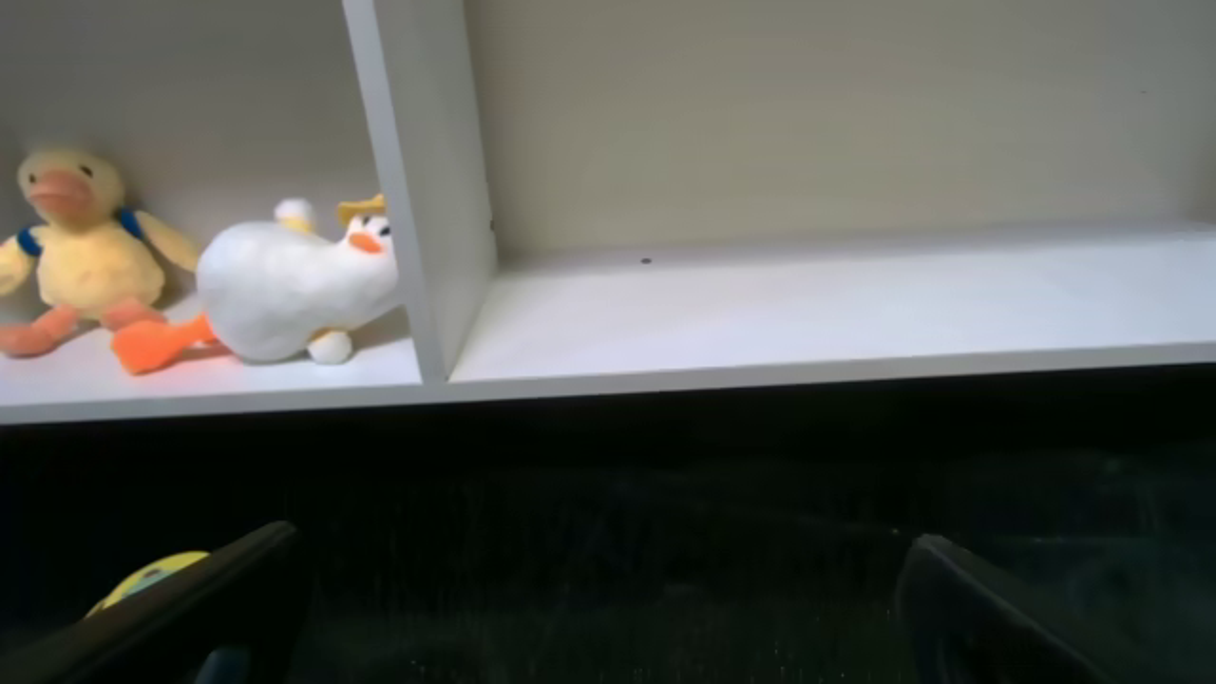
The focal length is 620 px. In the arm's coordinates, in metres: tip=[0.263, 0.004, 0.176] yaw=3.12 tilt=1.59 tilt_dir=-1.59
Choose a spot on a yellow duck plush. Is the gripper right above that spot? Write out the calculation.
Yellow duck plush: pixel (86, 246)
Going straight down, the gripper lands: below the image
Error right in the image ≈ -0.338 m
Error up in the image ≈ 0.296 m
Image right, in the arm's axes = (cos(yaw), sin(yaw)) = (cos(3.12), sin(3.12)) = (-1.000, 0.022)
Image up, in the arm's axes = (-sin(yaw), cos(yaw)) = (-0.022, -1.000)
Move = error right * image right + error up * image up = -0.338 * (-1.000, 0.022) + 0.296 * (-0.022, -1.000) = (0.331, -0.303) m
New position = tip + move = (0.263, 0.004) + (0.331, -0.303) = (0.594, -0.299) m
Distance to move = sqrt(0.331^2 + (-0.303)^2) = 0.449 m
Lined up (within 0.02 m)? 0.449 >= 0.02, so no
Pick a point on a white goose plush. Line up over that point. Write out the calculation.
White goose plush: pixel (293, 287)
Going straight down, the gripper lands: below the image
Error right in the image ≈ -0.168 m
Error up in the image ≈ 0.218 m
Image right, in the arm's axes = (cos(yaw), sin(yaw)) = (cos(3.12), sin(3.12)) = (-1.000, 0.022)
Image up, in the arm's axes = (-sin(yaw), cos(yaw)) = (-0.022, -1.000)
Move = error right * image right + error up * image up = -0.168 * (-1.000, 0.022) + 0.218 * (-0.022, -1.000) = (0.163, -0.222) m
New position = tip + move = (0.263, 0.004) + (0.163, -0.222) = (0.426, -0.218) m
Distance to move = sqrt(0.163^2 + (-0.222)^2) = 0.275 m
Lined up already (within 0.02 m)? 0.275 >= 0.02, so no
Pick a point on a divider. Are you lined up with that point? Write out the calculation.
Divider: pixel (407, 31)
Going straight down, the gripper lands: below the image
Error right in the image ≈ -0.091 m
Error up in the image ≈ 0.249 m
Image right, in the arm's axes = (cos(yaw), sin(yaw)) = (cos(3.12), sin(3.12)) = (-1.000, 0.022)
Image up, in the arm's axes = (-sin(yaw), cos(yaw)) = (-0.022, -1.000)
Move = error right * image right + error up * image up = -0.091 * (-1.000, 0.022) + 0.249 * (-0.022, -1.000) = (0.086, -0.251) m
New position = tip + move = (0.263, 0.004) + (0.086, -0.251) = (0.349, -0.247) m
Distance to move = sqrt(0.086^2 + (-0.251)^2) = 0.265 m
Lined up (within 0.02 m)? 0.265 >= 0.02, so no
